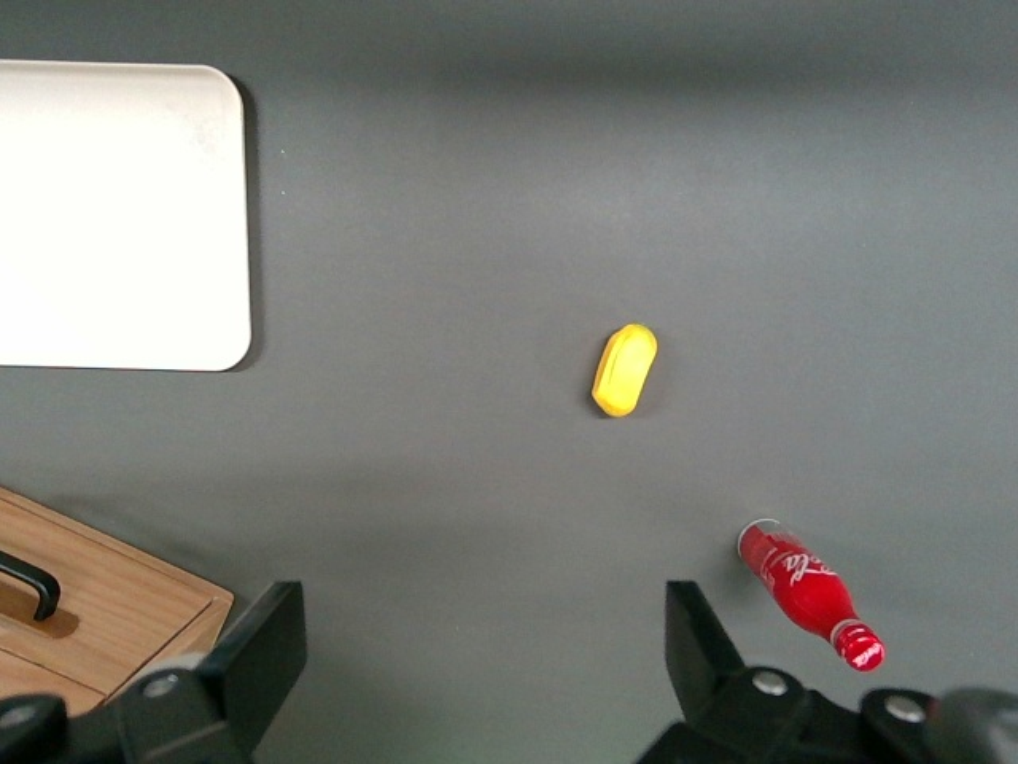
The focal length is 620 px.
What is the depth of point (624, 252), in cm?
55.4
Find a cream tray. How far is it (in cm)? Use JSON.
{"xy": [110, 214], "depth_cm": 54.7}
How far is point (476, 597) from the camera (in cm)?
60.1
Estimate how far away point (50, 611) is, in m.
0.473
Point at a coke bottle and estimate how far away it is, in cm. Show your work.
Position in the image: (807, 594)
Edge pixels: (790, 619), (836, 573)
Size in pixels = √((836 - 790)² + (619 - 573)²) = 65 px
Real size ≈ 5.2 cm
Distance from the camera = focal length · real size / size in pixels = 620 · 5.2 / 65 = 49.6 cm
